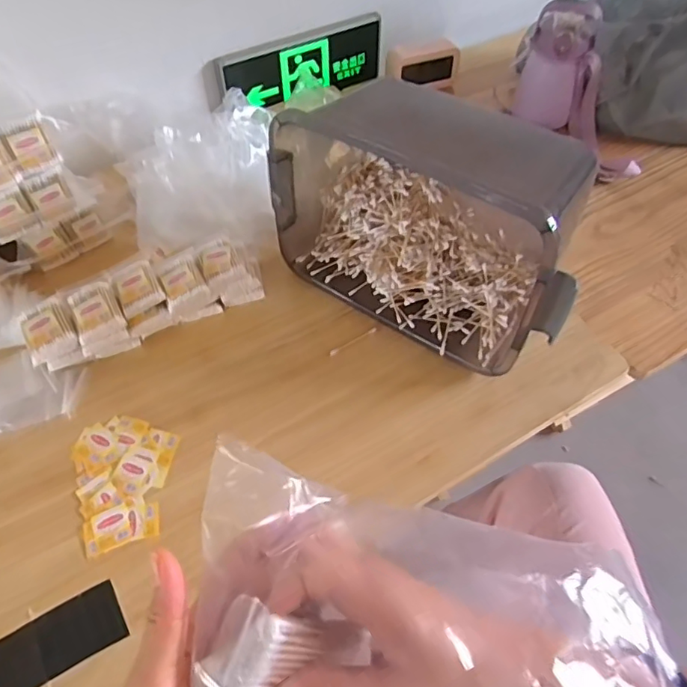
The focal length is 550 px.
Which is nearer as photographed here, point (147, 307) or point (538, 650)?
point (538, 650)

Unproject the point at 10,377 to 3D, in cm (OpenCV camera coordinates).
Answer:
(-43.3, 4.4, 71.0)

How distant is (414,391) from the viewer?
27.08 inches

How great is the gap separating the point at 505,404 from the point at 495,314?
0.122 m

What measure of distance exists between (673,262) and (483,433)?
0.445m

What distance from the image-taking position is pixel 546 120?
1.034m

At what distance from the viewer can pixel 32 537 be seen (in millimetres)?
603

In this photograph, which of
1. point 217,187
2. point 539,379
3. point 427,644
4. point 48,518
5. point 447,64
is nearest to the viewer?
point 427,644

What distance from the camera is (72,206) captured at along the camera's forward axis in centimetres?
78.1

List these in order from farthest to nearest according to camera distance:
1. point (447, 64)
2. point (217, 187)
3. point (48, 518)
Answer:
point (447, 64) → point (217, 187) → point (48, 518)

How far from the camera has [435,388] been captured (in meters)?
0.690

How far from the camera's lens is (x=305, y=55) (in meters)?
1.046

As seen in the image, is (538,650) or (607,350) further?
(607,350)

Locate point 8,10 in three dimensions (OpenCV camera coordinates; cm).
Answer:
(-51.9, -51.6, 84.7)

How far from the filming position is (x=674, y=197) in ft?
3.150

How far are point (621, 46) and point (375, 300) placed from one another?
2.513 ft

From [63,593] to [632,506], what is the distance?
42.16 inches

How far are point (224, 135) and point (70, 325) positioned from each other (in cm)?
36.8

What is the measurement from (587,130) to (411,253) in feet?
1.747

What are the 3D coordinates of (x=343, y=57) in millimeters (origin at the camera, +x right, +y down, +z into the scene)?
(-1, -576, 1103)

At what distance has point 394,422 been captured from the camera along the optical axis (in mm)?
675

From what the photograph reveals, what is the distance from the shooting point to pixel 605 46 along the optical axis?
1.059m

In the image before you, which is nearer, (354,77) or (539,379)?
(539,379)
